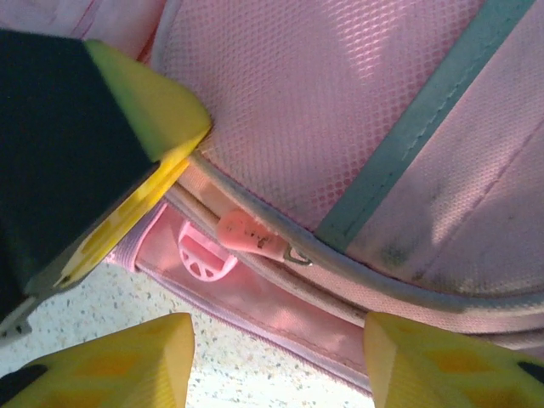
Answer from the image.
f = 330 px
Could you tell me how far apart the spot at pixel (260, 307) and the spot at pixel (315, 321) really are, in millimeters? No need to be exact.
24
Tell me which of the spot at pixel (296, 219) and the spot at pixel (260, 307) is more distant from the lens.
spot at pixel (260, 307)
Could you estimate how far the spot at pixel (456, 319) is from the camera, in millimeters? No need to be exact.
101
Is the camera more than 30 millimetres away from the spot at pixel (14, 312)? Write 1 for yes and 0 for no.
1
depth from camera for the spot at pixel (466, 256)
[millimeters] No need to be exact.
100
